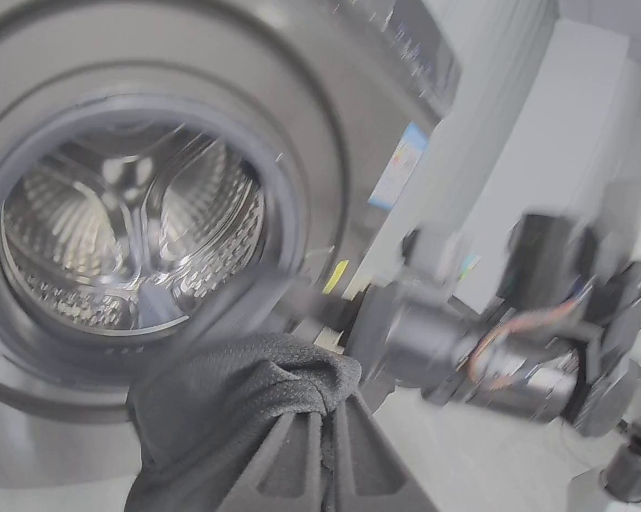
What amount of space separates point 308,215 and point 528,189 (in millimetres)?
2474

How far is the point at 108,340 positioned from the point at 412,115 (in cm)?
49.4

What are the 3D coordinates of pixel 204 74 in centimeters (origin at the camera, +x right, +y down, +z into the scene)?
(-8.8, -13.6, 17.8)

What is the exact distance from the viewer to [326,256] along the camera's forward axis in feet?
1.28

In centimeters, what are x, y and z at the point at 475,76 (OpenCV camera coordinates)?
(86.6, -99.1, 127.5)

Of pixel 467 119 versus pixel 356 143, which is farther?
pixel 467 119

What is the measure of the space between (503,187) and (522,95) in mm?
811

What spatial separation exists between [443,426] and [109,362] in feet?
3.65

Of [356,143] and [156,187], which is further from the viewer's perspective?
[156,187]

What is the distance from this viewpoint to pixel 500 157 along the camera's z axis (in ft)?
6.97

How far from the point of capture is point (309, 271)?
38.7cm

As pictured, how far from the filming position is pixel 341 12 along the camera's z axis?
0.19 meters

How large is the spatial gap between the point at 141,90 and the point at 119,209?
0.37 m

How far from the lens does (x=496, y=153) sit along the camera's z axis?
2.03m

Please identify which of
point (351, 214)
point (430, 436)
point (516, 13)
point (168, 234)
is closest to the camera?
point (351, 214)

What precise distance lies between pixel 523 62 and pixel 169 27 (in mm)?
2534

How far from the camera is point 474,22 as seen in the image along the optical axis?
103.3 centimetres

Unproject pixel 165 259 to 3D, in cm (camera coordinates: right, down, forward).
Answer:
(-33.5, 1.0, 56.7)

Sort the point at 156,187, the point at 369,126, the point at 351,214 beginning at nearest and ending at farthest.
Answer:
the point at 369,126
the point at 351,214
the point at 156,187

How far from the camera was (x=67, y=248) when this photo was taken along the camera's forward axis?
41.0 centimetres

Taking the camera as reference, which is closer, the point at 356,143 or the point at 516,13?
the point at 356,143

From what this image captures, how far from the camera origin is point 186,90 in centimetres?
17.6

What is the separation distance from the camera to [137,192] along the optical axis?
44.2cm
